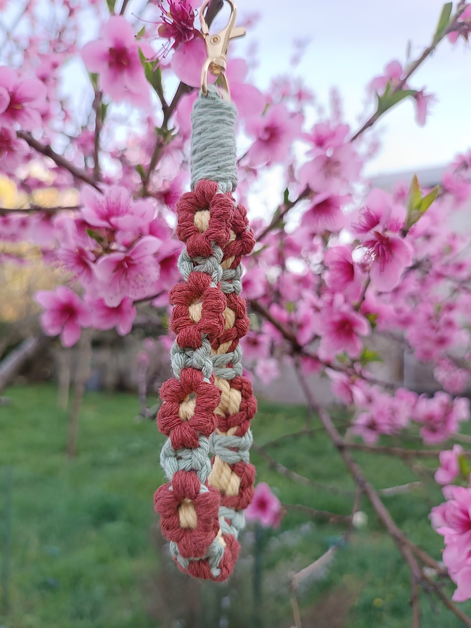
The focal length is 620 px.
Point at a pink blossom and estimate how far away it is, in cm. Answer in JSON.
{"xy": [384, 239], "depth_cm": 26.1}
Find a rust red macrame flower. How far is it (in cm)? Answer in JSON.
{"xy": [201, 509], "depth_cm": 17.5}
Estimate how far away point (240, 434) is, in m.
0.201
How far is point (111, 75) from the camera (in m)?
0.271
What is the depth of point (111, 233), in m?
0.265
